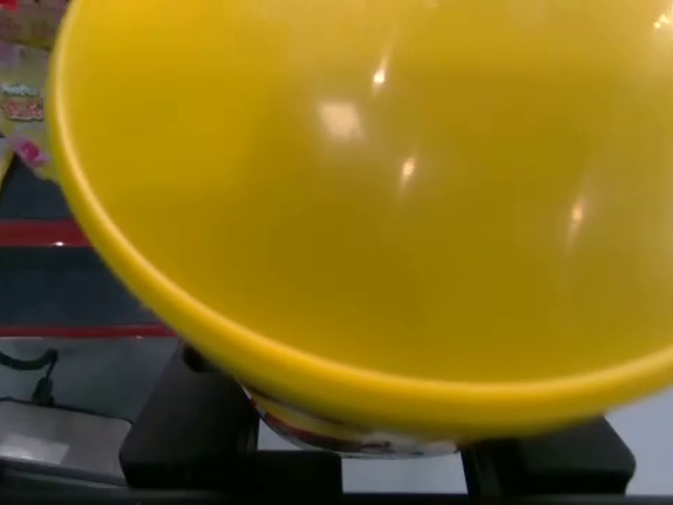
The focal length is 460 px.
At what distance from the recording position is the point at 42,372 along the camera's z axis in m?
1.010

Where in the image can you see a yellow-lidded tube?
(426, 183)

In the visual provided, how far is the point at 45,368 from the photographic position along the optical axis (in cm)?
101.4

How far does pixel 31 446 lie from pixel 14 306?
302mm

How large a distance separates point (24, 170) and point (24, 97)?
6.23 inches

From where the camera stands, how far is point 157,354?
107.8 cm

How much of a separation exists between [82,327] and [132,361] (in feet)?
0.479

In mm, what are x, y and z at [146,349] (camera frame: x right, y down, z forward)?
(-457, 234, 1076)

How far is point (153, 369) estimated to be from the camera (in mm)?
1068

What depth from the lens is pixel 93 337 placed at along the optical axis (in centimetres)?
103.2

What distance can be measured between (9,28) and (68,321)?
649mm

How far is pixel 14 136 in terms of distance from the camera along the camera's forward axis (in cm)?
58.2

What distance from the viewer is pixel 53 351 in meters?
1.031

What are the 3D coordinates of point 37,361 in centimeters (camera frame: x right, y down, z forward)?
(-69.0, 25.1, 101.4)

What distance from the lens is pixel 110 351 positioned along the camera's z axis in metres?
1.058
